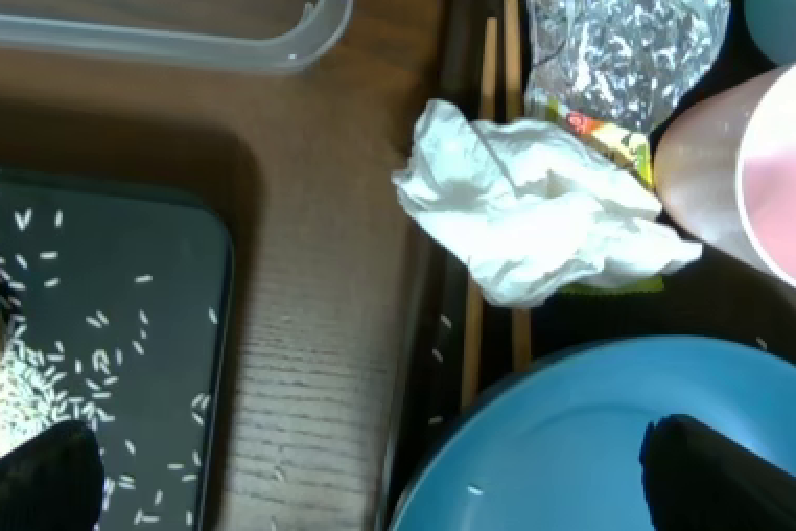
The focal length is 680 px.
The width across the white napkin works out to 6.4 cm.
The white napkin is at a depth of 24.5 cm.
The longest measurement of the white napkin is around 9.7 cm.
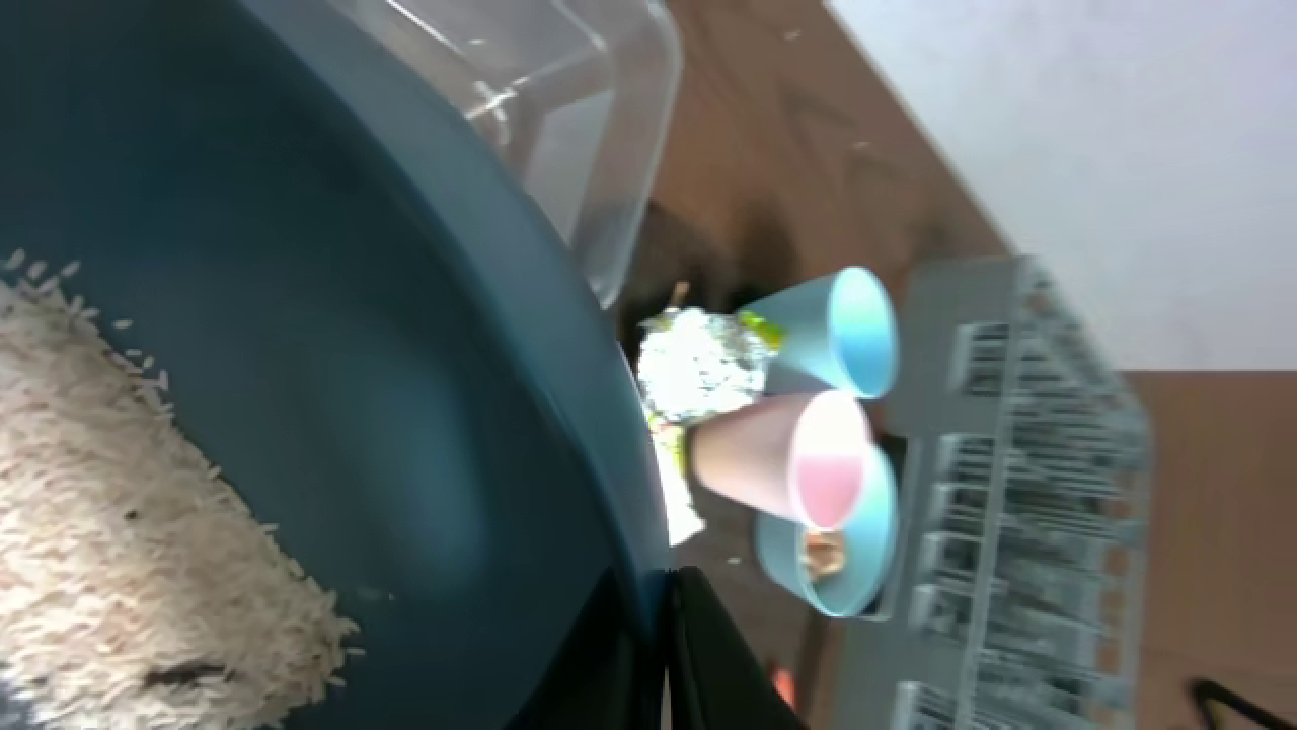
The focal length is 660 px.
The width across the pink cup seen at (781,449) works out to 6.5 cm.
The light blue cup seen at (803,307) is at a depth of 37.2 cm.
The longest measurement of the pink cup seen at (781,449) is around 10.1 cm.
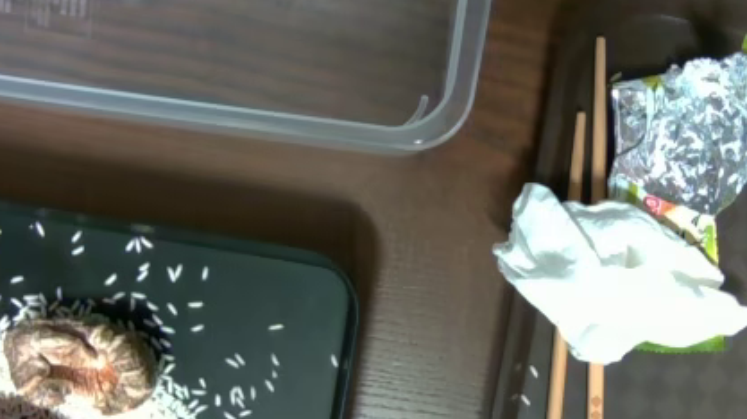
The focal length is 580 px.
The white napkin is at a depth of 24.5 cm.
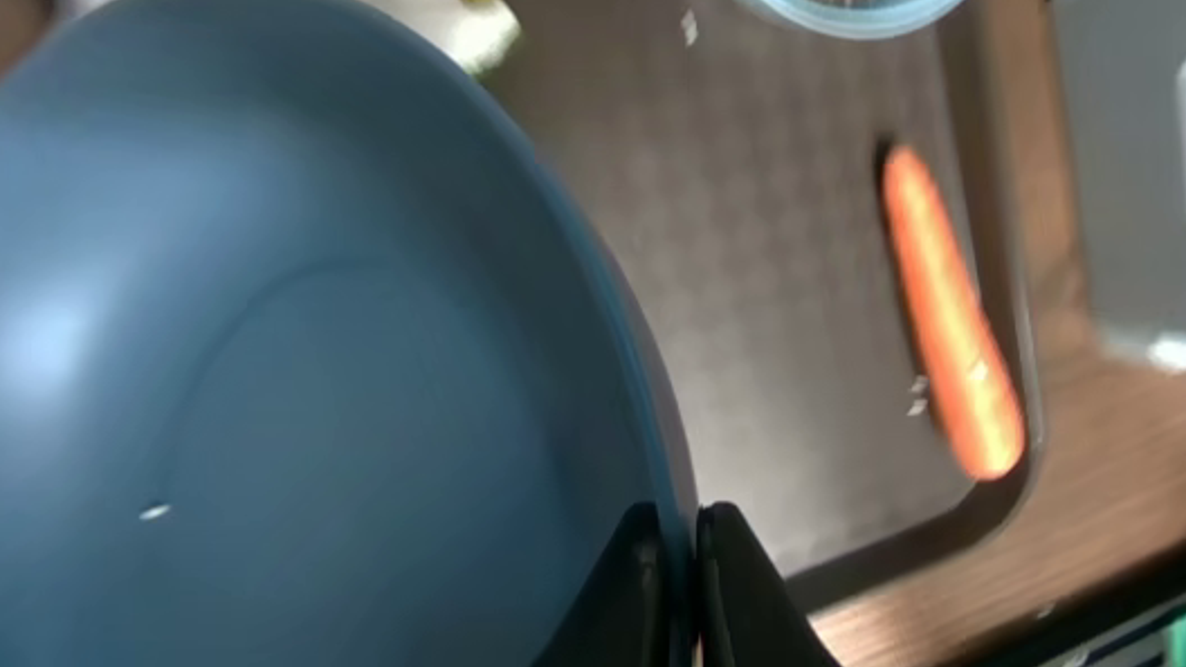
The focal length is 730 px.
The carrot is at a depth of 28.8 cm.
